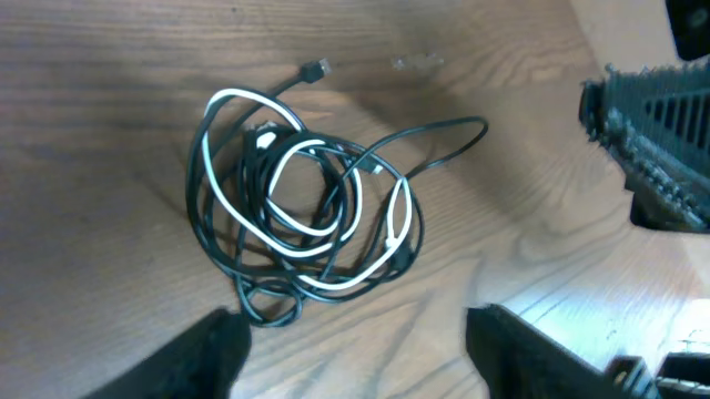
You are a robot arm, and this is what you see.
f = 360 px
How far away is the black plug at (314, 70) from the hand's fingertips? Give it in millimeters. About 274 mm.
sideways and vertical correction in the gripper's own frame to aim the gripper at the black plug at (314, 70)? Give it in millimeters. Left by 39 mm and up by 35 mm.
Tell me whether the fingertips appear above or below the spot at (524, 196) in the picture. Below.
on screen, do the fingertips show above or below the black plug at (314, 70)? Below.
